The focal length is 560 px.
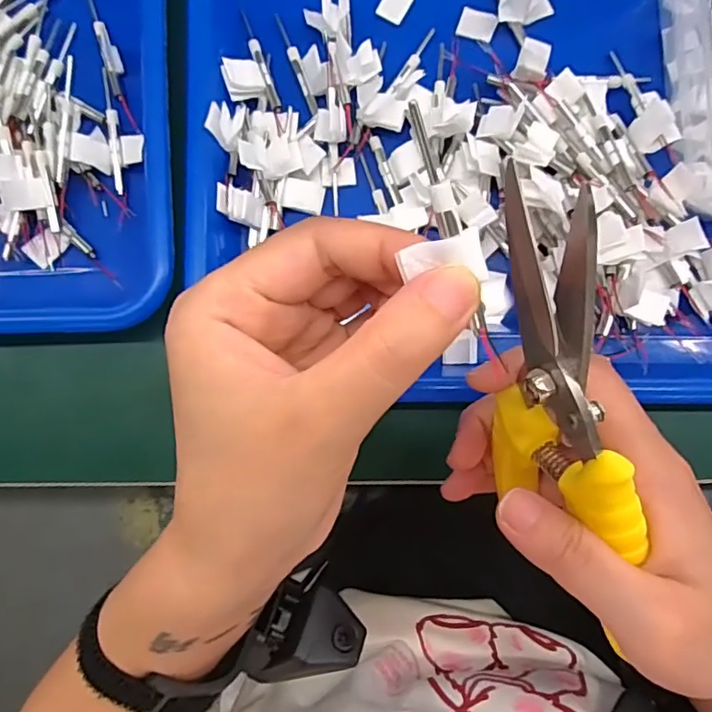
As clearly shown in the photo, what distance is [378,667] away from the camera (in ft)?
0.931

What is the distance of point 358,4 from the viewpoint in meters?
0.301

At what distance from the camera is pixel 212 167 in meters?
0.280

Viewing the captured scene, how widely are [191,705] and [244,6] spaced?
1.056ft

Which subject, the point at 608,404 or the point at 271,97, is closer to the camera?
the point at 608,404

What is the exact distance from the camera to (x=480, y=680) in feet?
0.843

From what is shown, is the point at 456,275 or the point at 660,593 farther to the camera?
the point at 660,593

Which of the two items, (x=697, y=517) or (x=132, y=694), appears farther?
(x=132, y=694)

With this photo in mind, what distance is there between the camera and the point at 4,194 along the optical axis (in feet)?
0.937

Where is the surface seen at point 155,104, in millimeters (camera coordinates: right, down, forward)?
(-94, -118, 280)

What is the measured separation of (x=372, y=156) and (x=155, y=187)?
10.7 cm

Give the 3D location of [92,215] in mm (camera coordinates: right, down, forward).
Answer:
(-131, -69, 294)

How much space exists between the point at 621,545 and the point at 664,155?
7.39 inches

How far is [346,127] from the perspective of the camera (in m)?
0.283

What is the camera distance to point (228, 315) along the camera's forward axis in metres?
0.155

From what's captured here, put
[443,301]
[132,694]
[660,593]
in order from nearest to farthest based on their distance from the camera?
[443,301] → [660,593] → [132,694]

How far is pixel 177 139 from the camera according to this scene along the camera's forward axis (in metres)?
0.280

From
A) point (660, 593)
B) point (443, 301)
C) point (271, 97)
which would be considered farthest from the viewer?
point (271, 97)

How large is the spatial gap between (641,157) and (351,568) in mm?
304

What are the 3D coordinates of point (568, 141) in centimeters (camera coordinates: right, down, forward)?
(10.0, -9.8, 26.5)

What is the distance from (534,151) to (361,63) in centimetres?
9.2

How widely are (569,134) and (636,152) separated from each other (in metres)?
0.032

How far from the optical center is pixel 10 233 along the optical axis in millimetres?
293
